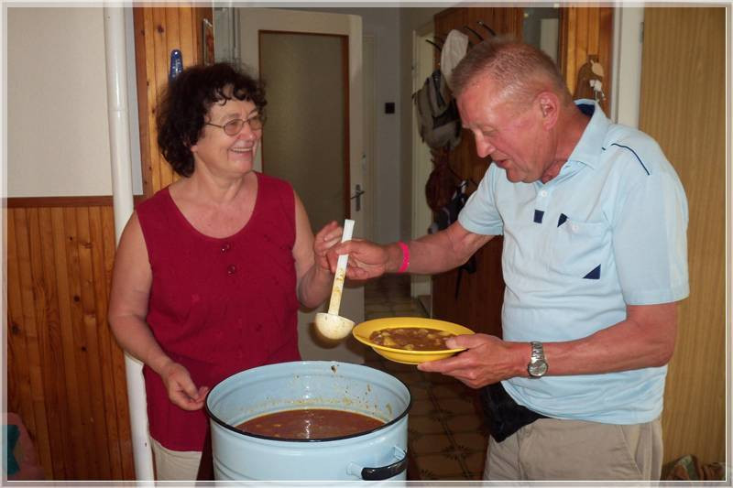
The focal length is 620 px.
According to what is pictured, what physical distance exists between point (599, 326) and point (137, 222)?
1.06 m

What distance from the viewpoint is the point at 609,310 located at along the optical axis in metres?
1.25

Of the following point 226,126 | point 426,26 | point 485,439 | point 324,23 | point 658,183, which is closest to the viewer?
point 658,183

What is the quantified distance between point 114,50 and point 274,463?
4.71 ft

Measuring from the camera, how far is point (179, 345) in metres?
1.48

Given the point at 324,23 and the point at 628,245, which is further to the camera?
the point at 324,23

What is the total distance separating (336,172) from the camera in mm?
4000

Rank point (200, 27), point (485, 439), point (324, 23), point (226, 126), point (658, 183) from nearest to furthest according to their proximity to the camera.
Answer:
point (658, 183)
point (226, 126)
point (200, 27)
point (485, 439)
point (324, 23)

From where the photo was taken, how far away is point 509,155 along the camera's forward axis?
1.30 m

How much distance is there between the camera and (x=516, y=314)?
1.38 metres

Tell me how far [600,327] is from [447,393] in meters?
2.54

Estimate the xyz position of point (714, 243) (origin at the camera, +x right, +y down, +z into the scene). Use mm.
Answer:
(1355, -4, 2424)

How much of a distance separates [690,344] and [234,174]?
6.43ft

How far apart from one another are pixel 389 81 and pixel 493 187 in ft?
16.6

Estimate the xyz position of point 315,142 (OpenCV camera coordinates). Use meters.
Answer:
(-0.32, -0.63, 3.88)

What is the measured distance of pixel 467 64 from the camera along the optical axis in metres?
1.29

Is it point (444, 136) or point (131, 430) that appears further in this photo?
point (444, 136)

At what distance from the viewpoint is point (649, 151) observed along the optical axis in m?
1.17

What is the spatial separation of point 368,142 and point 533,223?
16.7 feet

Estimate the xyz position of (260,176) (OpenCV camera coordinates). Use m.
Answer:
(-0.28, -0.18, 1.67)

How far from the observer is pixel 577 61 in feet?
7.72

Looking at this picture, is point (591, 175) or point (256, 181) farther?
point (256, 181)

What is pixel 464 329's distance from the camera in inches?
55.6
